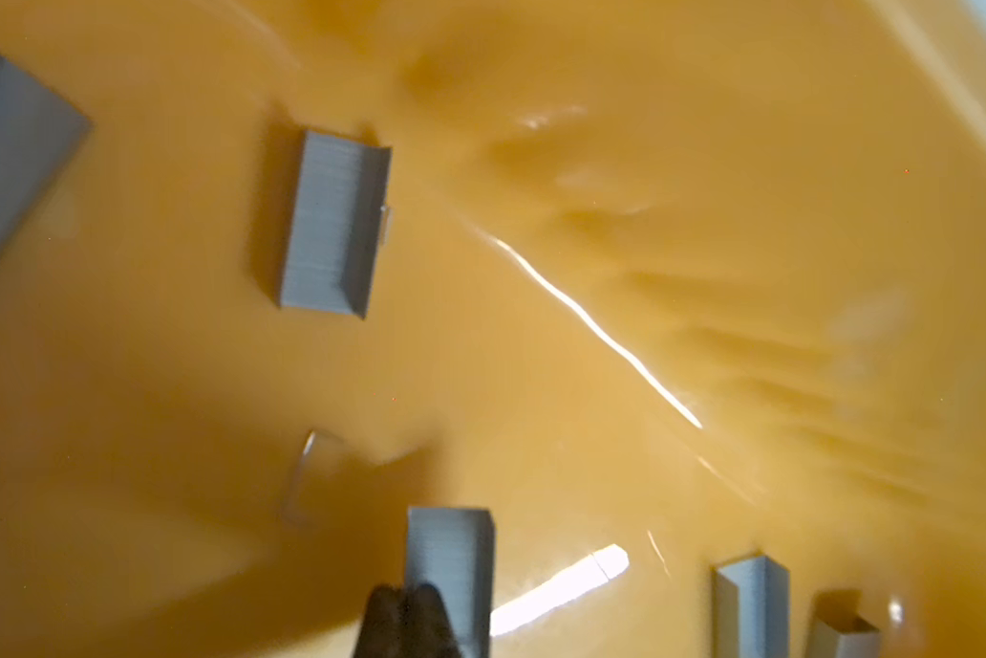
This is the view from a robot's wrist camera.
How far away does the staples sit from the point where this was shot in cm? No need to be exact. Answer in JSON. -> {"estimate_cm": 9}
